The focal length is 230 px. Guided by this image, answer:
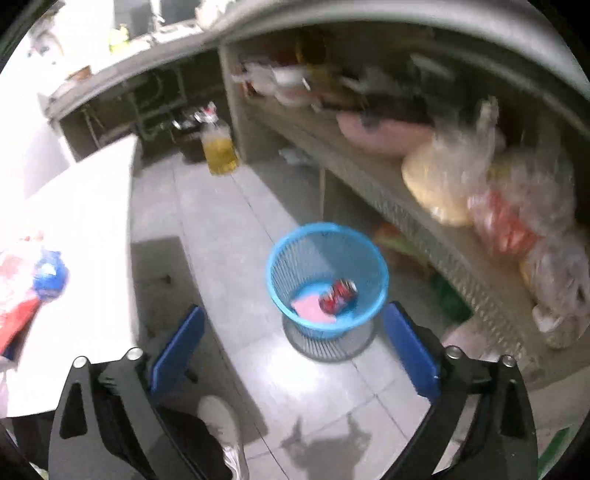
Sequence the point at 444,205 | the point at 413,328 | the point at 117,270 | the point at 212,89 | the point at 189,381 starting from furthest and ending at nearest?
the point at 212,89 → the point at 189,381 → the point at 444,205 → the point at 117,270 → the point at 413,328

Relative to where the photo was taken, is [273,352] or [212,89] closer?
[273,352]

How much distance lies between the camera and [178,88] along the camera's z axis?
1.03 m

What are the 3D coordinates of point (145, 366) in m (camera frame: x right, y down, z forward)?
(-0.056, 0.046, 0.064)

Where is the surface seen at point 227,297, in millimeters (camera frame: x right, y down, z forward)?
(-199, 160, 654)

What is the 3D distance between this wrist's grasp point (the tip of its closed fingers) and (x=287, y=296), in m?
0.45

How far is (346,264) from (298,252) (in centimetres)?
13.6

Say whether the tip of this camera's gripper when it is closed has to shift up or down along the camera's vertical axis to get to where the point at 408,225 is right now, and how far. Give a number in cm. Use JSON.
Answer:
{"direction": "up", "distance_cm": 6.9}

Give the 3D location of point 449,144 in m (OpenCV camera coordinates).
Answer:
(0.277, -0.176, 0.303)

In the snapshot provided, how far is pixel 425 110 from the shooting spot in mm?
418

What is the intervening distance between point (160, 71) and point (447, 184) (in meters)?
1.46

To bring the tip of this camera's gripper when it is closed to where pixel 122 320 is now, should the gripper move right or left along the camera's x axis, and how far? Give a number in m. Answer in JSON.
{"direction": "left", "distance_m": 0.125}

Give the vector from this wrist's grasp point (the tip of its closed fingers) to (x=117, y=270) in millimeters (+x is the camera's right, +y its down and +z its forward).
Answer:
(-154, -14, 25)

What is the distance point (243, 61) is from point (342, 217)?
0.80 metres

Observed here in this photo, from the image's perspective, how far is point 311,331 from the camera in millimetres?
434

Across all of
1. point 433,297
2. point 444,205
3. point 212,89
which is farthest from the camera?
point 212,89

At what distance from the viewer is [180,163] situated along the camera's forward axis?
124.2 centimetres

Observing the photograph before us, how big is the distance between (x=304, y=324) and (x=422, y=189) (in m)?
0.32

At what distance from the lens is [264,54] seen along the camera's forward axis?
743 mm

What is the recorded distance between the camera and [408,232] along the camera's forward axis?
0.37m

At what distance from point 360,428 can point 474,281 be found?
42.2cm

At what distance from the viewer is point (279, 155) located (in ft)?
3.85

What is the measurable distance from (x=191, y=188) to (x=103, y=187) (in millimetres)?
839

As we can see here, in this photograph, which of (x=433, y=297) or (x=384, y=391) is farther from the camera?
(x=433, y=297)

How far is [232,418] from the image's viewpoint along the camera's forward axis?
1.312 feet

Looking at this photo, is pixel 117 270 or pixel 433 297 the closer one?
pixel 117 270

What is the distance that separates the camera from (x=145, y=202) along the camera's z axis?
1019 millimetres
